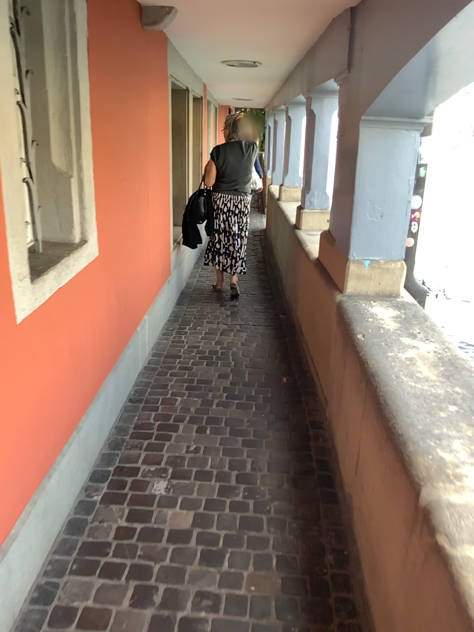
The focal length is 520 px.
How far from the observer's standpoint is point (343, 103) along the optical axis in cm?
254

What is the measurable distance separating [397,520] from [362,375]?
0.70 metres

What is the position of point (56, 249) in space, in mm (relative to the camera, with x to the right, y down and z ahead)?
(-667, -222, 1949)

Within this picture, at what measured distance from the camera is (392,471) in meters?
1.47

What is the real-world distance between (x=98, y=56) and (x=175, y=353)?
1935mm

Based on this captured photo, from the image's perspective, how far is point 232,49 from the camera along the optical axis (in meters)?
4.13

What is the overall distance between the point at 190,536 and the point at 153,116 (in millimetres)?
2367

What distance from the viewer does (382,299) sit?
8.69 ft

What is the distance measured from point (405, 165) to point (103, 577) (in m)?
2.21

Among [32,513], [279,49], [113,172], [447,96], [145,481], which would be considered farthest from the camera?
[279,49]

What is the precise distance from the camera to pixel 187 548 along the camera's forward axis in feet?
6.27

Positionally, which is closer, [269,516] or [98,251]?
[269,516]

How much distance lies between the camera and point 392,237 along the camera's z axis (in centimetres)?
269

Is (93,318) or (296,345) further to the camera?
(296,345)

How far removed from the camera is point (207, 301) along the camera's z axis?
473 centimetres

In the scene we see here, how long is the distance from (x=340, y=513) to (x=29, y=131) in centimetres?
190

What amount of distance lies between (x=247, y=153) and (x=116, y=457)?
10.3 ft

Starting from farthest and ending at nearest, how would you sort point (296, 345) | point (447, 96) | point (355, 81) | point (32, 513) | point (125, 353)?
point (296, 345) → point (125, 353) → point (355, 81) → point (447, 96) → point (32, 513)

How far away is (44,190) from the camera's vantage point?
2037mm

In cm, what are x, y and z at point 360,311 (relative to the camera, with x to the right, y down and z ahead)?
(58, 1, 243)

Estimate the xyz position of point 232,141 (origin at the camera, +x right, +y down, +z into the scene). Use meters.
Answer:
(-0.04, -1.50, 4.67)

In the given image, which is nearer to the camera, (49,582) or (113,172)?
(49,582)

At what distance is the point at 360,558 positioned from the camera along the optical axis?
5.73 ft
